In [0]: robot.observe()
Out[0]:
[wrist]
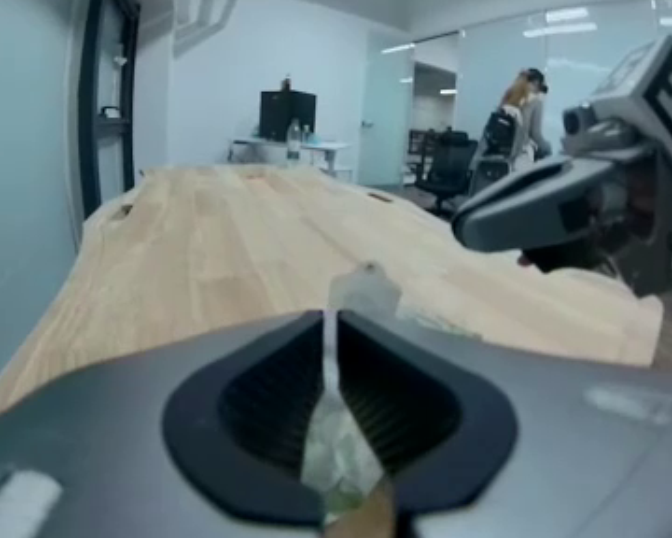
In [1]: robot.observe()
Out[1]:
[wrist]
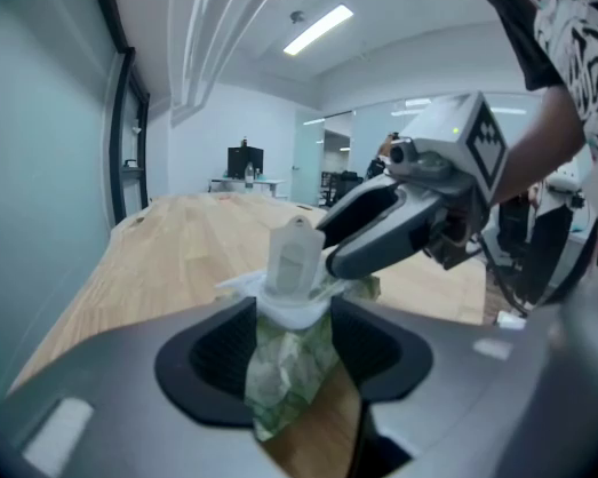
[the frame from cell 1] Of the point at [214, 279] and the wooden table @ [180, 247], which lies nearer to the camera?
point at [214, 279]
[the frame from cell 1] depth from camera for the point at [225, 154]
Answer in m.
2.80
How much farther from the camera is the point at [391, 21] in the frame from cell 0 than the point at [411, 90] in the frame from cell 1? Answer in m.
0.78
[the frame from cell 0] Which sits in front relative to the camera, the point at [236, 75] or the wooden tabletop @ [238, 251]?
wooden tabletop @ [238, 251]
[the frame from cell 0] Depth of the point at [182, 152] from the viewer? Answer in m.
2.68
